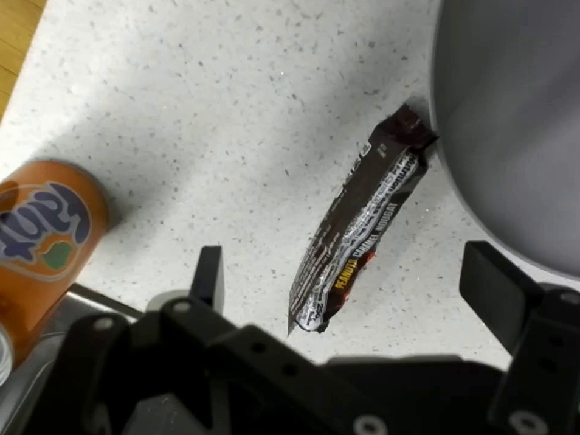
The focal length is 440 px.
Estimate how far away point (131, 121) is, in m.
0.223
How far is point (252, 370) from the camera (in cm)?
8.5
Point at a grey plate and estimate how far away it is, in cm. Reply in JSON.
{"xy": [547, 149], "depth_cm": 21.7}
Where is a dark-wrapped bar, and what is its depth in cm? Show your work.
Pixel: (361, 222)
Edge pixels: (332, 202), (383, 233)
Span in the image = sqrt((383 - 332)**2 + (233 - 202)**2) = 60 px
Physical span ~ 2.9 cm
Depth = focal length * physical span / span in the image = 440 * 2.9 / 60 = 21.3 cm
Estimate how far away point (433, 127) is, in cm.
20.1
